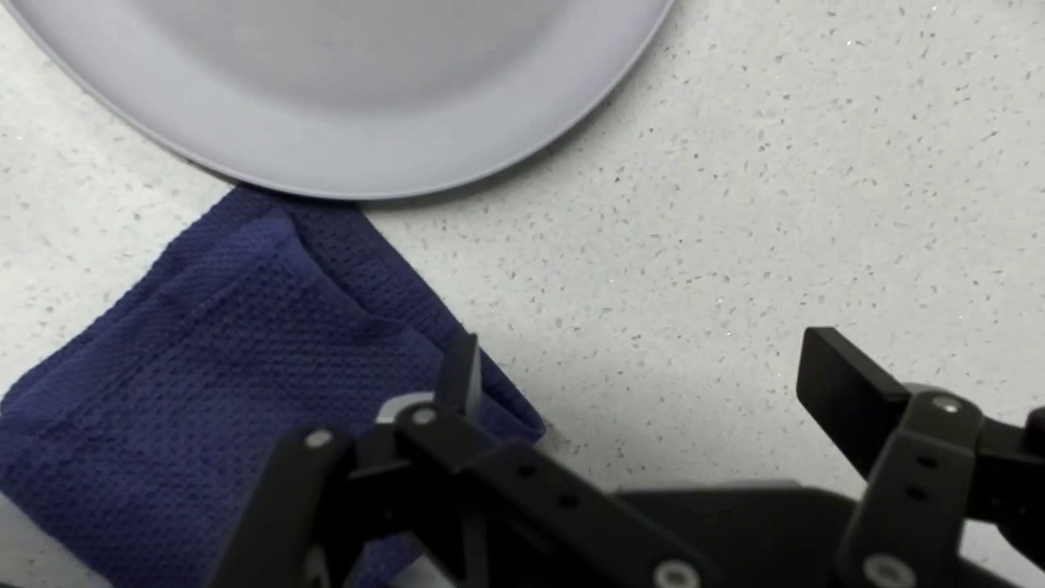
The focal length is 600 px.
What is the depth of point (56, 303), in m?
0.25
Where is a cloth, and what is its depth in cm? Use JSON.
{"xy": [205, 400], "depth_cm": 25.4}
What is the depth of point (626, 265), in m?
0.27
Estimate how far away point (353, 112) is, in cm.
23.5
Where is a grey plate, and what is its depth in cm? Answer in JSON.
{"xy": [367, 139], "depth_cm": 23.6}
